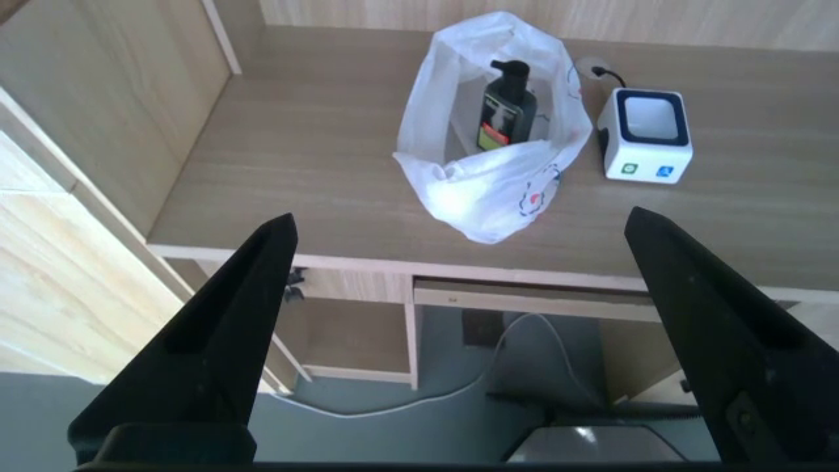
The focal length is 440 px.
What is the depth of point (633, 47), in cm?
71.9
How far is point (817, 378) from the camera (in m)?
0.071
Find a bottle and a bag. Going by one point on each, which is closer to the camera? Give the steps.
Bottle: at (507, 109), depth ~ 50.6 cm
Bag: at (485, 190), depth ~ 43.8 cm
Comparison: 43.8 < 50.6
Answer: bag
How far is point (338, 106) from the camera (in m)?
0.638
